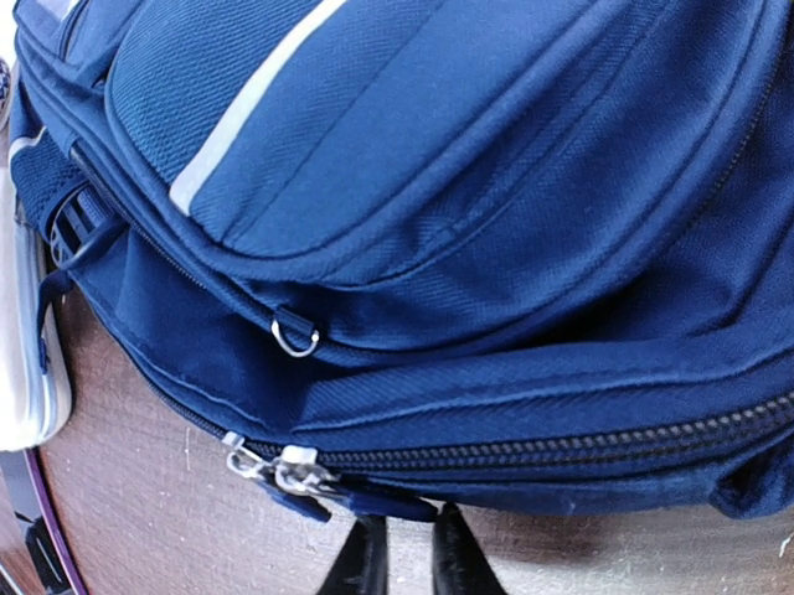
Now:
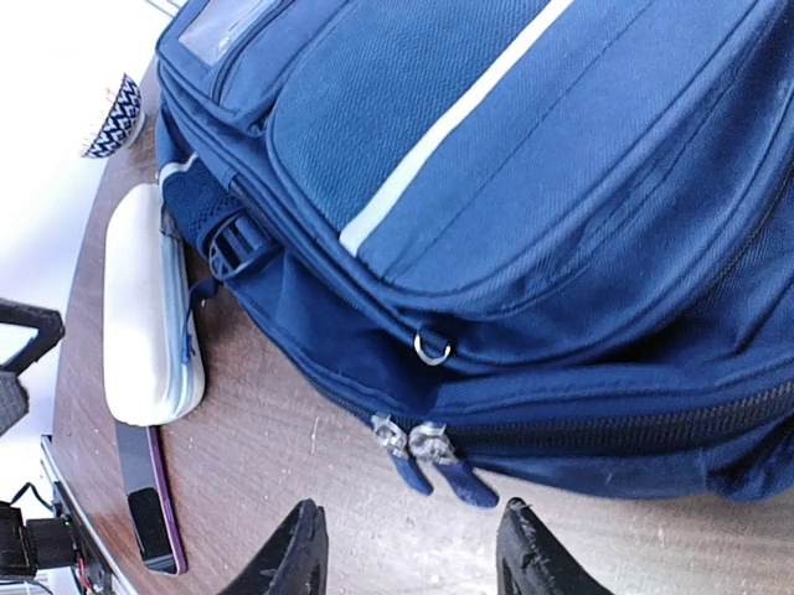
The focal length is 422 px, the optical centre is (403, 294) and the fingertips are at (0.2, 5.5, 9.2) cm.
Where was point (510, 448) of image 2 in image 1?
[416, 473]
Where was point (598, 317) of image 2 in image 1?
[530, 276]
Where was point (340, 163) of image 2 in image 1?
[177, 101]
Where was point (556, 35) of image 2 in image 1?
out of view
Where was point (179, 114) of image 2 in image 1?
[30, 82]
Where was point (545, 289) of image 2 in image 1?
[448, 241]
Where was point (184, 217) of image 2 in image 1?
[28, 198]
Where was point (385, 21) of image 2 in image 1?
out of view
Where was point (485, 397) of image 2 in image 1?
[369, 404]
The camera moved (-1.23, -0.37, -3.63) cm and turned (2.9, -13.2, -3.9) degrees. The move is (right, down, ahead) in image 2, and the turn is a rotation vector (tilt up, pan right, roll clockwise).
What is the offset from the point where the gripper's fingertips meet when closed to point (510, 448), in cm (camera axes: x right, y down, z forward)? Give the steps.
Same point in image 1: (416, 473)
Lens distortion: small
Corrected for the turn = (416, 473) rotated by (-2.9, 13.2, 3.9) degrees = (503, 509)
Disparity in y = 509 - 448 = 61 px
Pixels from centre = 509 - 294 = 215 px
Depth = (focal length × move down - pixels from centre × move ahead) / disparity = (422 × (-0.37) - 215 × (-3.63)) / 61 = (-156.14 - (-780.45)) / 61 = 624.31 / 61 = 10.2 cm
Right of the camera ≈ 2.8 cm
Down from the camera ≈ 4.0 cm
Offset = (right, down, depth) - fingertips = (2.8, 4.0, 10.2) - (0.2, 5.5, 9.2) = (2.6, -1.5, 1.0) cm
Would closing now pinch that exact spot? no
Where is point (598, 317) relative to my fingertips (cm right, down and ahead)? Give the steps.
Same point in image 1: (530, 276)
Lens distortion: too large to triangulate
Estimated depth ≈ 10.5 cm
Right of the camera ≈ 5.3 cm
Down from the camera ≈ 0.6 cm
Offset = (right, down, depth) - fingertips = (5.3, 0.6, 10.5) - (0.2, 5.5, 9.2) = (5.1, -4.9, 1.3) cm
Would closing now pinch that exact spot? no
